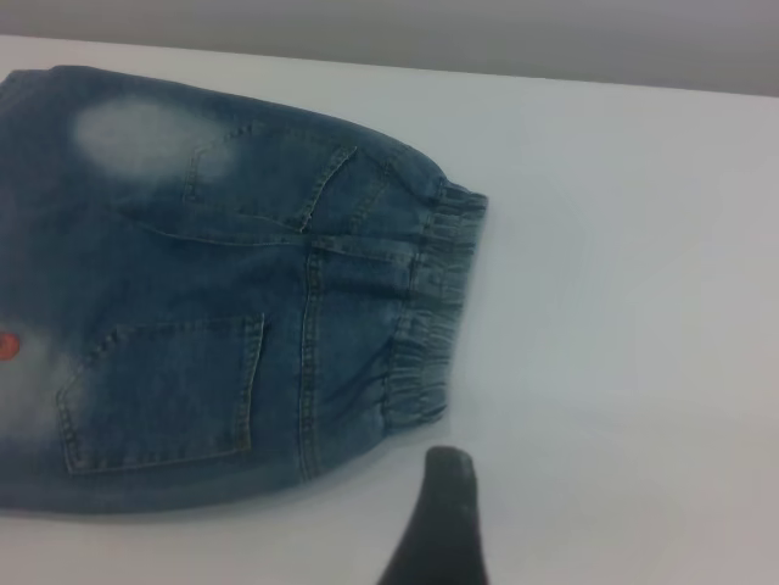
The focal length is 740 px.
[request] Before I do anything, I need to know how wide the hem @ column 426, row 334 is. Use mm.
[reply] ~41 mm.
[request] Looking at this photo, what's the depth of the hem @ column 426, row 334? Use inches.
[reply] ~20.7 in.
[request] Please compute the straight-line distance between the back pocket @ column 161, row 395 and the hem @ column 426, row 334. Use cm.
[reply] ~18.4 cm.
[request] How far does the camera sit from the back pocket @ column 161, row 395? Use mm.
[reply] ~489 mm.
